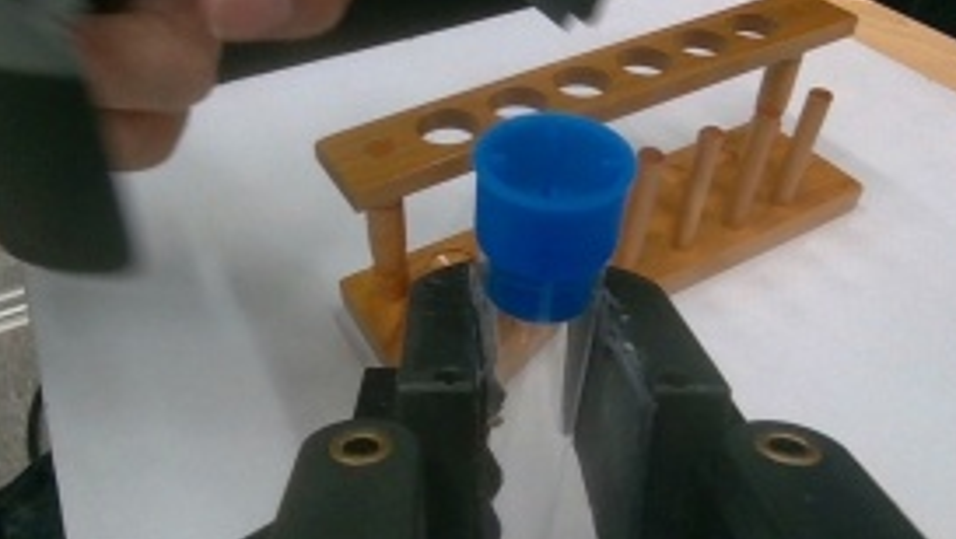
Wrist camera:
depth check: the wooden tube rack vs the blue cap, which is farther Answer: the wooden tube rack
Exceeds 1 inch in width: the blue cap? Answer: nope
